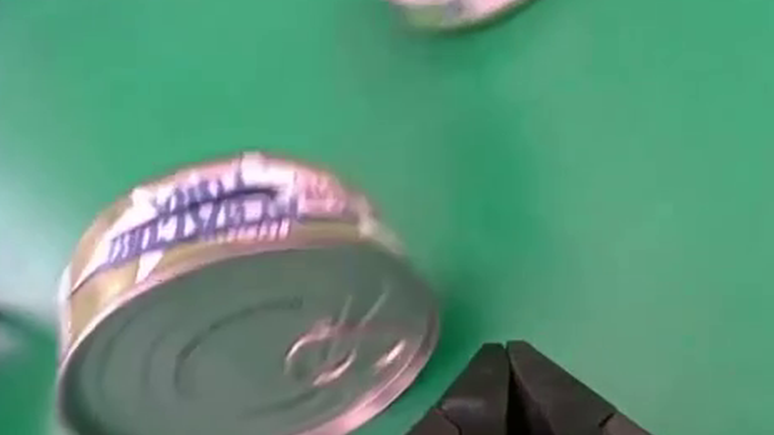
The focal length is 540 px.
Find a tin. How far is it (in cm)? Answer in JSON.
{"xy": [251, 310], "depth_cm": 10.9}
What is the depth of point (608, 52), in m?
0.196
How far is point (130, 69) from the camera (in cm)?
32.0
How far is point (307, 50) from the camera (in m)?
0.263
